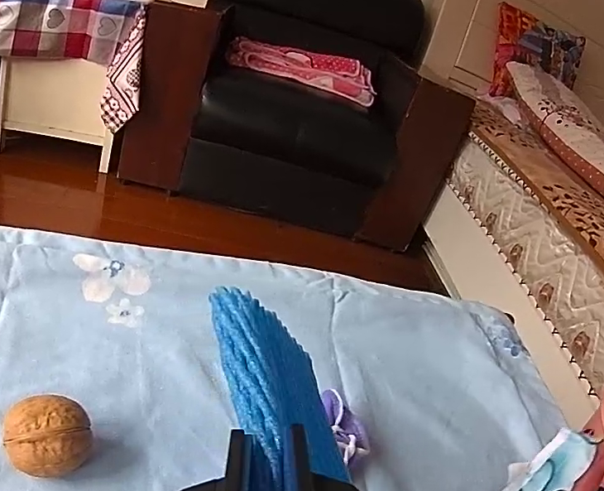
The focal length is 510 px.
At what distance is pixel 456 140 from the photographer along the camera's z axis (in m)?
1.389

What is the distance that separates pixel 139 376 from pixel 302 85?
132.2cm

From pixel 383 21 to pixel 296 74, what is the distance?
0.480m

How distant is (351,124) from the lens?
139.0 centimetres

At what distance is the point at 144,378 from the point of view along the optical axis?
0.252 metres

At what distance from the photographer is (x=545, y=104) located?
1.469 metres

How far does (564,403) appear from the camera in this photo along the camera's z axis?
82.6cm

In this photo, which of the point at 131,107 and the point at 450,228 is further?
the point at 450,228

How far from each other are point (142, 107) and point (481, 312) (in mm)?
1125

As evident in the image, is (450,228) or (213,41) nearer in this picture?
(213,41)

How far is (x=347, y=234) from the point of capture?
1525 millimetres

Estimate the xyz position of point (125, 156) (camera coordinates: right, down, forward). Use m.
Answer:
(-0.487, -0.259, 1.354)

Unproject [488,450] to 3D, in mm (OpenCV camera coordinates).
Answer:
(122, 127, 292)

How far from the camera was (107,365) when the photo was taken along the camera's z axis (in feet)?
0.820

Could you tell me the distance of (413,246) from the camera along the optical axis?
5.268 ft

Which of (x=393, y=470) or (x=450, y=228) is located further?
(x=450, y=228)

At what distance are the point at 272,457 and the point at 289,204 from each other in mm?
1351
